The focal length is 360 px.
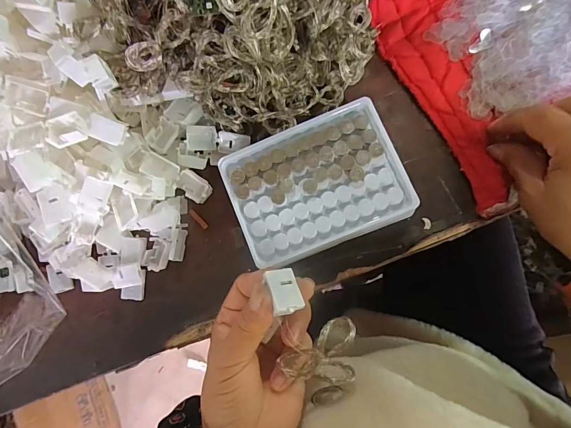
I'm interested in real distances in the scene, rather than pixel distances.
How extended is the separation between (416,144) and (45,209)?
0.297m

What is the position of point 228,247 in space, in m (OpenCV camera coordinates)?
(-0.050, 0.029, 0.312)

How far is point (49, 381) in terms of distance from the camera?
311 millimetres

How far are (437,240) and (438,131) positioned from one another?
3.55 inches

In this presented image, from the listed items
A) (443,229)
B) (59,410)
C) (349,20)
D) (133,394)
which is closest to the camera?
(349,20)

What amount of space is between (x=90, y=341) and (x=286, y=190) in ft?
0.724

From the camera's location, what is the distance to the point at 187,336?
304 millimetres

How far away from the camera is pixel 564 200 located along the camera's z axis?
23.0 centimetres

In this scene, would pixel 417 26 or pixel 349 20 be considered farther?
pixel 417 26

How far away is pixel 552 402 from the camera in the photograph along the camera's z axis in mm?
340

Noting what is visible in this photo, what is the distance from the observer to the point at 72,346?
31.5cm

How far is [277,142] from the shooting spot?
292 millimetres

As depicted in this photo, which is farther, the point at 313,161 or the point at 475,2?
the point at 475,2

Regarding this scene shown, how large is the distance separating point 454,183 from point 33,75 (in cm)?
33.1

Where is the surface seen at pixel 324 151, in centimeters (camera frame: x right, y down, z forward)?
(2.9, -4.8, 28.1)

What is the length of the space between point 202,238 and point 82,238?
0.095 meters

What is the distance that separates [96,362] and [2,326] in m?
0.083

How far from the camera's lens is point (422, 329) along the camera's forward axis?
0.406 metres

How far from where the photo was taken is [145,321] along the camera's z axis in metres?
0.309

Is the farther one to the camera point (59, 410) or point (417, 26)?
point (59, 410)

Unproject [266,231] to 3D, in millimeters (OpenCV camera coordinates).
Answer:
(-15, 14, 282)

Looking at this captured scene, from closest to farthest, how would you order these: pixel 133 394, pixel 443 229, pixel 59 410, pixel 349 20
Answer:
pixel 349 20, pixel 443 229, pixel 59 410, pixel 133 394

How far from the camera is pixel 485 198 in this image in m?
0.296
